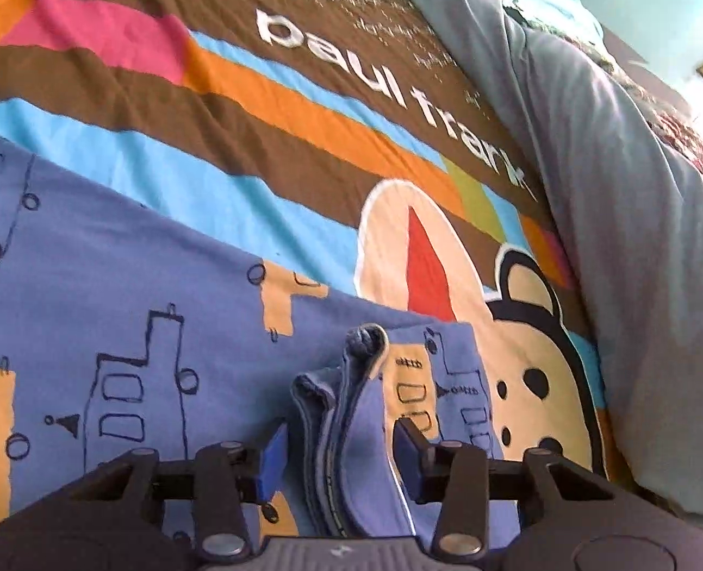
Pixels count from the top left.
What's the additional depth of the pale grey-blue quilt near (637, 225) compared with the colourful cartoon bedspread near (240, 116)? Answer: about 13.9 cm
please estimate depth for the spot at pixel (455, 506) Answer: about 6.6 cm
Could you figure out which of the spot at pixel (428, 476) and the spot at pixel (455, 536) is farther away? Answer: the spot at pixel (428, 476)
